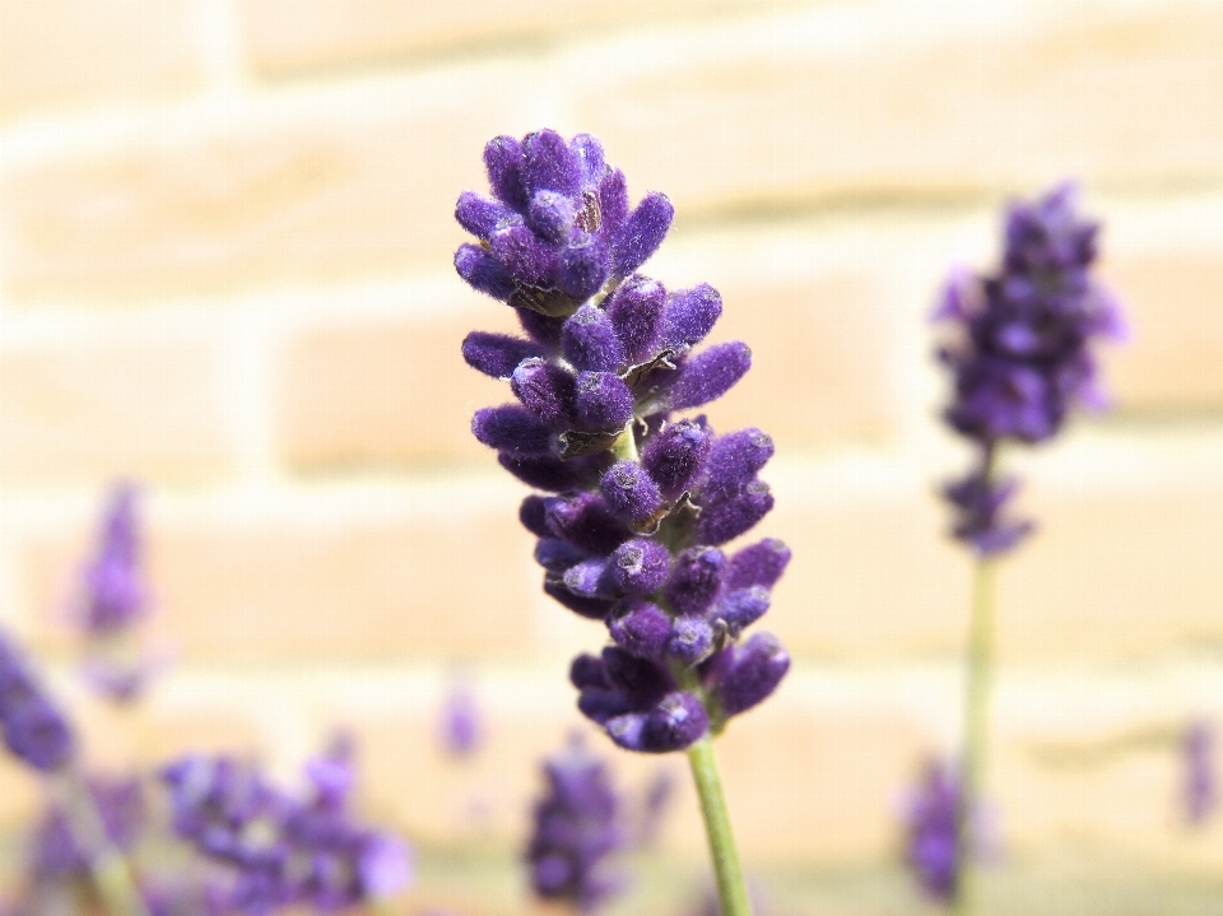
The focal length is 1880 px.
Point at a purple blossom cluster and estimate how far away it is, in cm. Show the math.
Location: (623, 441)
Endpoints: (531, 135), (705, 731)
Size in pixels = sqrt((705 - 531)^2 + (731 - 135)^2) = 621 px
Actual size ≈ 4.2 cm
Depth = focal length * actual size / size in pixels = 1880 * 4.2 / 621 = 12.7 cm
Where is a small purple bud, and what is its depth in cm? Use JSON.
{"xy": [637, 315], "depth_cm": 12.3}
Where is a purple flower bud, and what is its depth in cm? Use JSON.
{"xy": [703, 379], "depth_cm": 13.0}
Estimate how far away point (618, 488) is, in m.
0.121
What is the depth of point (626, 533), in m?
0.126
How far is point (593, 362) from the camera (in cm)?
12.1
